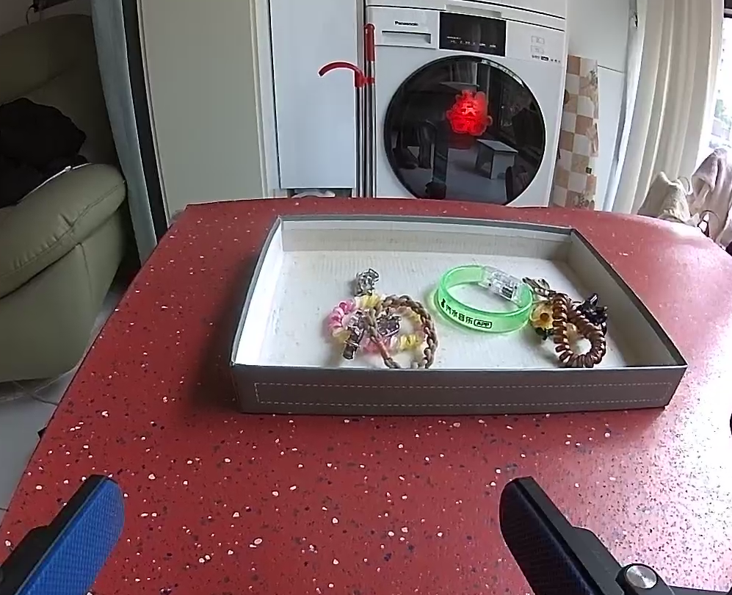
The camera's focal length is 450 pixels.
<question>Tell me: the spot at <217, 422> or the spot at <102, 100>, which is nearer the camera?</question>
<answer>The spot at <217, 422>.</answer>
<question>is the spot at <307, 120> nearer to camera compared to the spot at <45, 588>
True or false?</question>
<answer>False.</answer>
<question>Determine whether the spot at <103, 594> or the spot at <175, 377> is closer to the camera.</question>
<answer>The spot at <103, 594>.</answer>
<question>What's the distance to the spot at <528, 339> from the camera position? (Unit: centimetres)</question>
<answer>31.0 centimetres.</answer>
